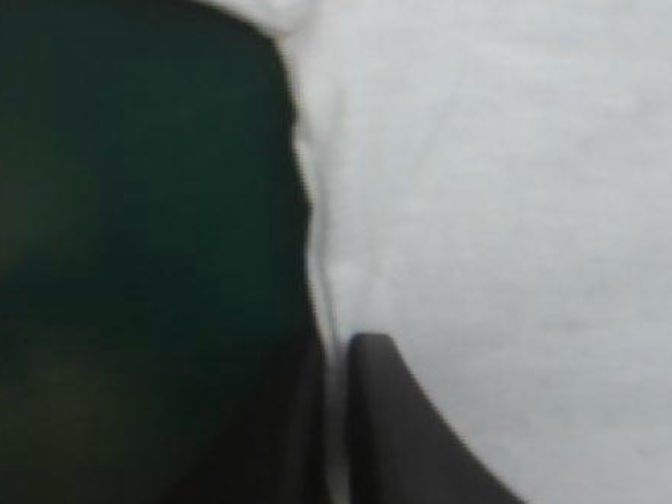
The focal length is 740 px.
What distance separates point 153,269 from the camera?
11.3 cm

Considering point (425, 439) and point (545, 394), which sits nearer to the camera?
point (425, 439)

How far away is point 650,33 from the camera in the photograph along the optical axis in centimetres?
10.8

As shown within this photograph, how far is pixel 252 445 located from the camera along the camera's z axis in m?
0.085

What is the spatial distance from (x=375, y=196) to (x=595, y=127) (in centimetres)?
3.5

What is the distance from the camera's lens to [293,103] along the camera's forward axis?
10.8cm

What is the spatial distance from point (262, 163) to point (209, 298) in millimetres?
22

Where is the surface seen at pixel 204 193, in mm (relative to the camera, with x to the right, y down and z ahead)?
(-20, -9, 111)

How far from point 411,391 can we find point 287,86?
0.151ft

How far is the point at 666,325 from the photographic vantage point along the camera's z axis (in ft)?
0.399

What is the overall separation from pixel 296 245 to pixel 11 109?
4.5cm

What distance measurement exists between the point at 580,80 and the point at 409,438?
6.0cm

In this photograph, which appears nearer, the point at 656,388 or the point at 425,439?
the point at 425,439

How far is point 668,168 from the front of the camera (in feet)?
0.379

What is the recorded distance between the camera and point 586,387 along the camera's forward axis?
0.404ft

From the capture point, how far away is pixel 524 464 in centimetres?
12.6

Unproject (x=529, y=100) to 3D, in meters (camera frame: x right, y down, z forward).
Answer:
(0.029, -0.023, 0.111)

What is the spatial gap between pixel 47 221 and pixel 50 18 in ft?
0.095

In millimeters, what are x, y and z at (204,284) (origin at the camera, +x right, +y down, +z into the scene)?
(-20, 5, 114)

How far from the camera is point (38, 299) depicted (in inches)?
4.44
